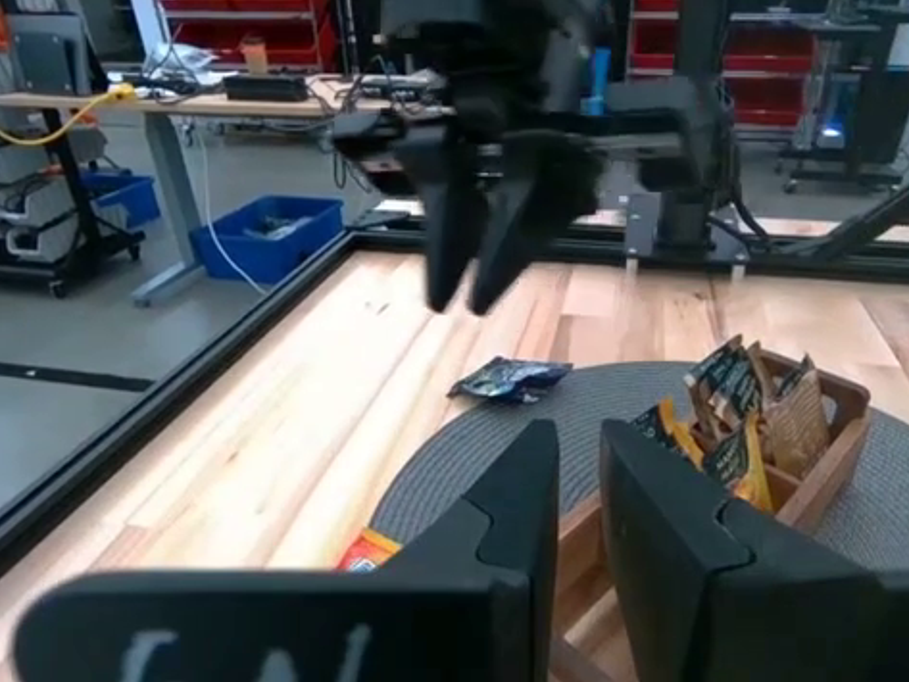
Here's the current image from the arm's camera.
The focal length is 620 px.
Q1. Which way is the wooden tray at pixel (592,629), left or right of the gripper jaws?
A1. Right

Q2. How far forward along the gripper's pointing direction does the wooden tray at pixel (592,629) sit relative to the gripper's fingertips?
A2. 123 mm

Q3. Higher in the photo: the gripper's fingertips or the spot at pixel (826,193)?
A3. The spot at pixel (826,193)

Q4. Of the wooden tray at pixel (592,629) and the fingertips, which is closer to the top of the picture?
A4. The fingertips

